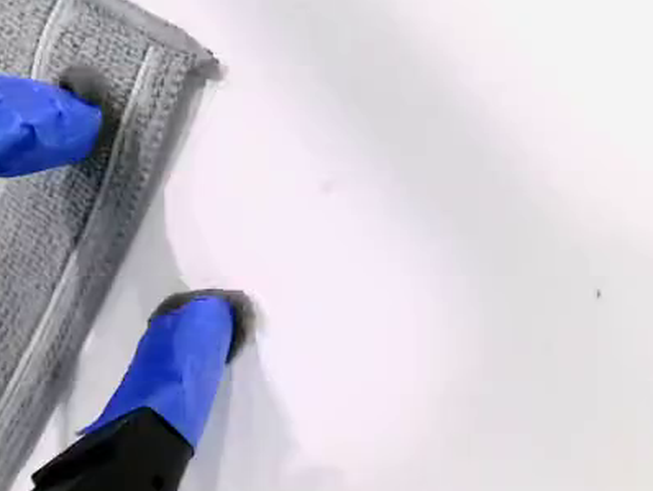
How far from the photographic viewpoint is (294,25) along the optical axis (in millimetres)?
139

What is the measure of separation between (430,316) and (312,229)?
1.10 inches

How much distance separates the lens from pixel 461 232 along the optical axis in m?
0.14

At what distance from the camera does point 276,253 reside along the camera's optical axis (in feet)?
0.48

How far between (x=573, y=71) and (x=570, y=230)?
27 mm

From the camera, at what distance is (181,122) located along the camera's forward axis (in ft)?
0.48

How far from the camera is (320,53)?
139mm

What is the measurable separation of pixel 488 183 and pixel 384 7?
0.04 meters

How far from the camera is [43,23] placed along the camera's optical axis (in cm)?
14.9

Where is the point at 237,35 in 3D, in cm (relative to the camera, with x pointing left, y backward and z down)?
(1.7, -14.2, -4.1)

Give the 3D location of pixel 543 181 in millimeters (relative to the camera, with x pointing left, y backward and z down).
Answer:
(-38, -133, -11)

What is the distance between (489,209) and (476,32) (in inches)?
1.24

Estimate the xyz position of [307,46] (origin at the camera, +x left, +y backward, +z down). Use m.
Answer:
(0.004, -0.139, -0.038)

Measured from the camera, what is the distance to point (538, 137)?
13.2cm

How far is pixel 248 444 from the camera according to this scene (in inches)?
6.07

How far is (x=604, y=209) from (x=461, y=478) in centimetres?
5.7

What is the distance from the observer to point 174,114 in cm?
14.7

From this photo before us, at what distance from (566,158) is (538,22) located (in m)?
0.02
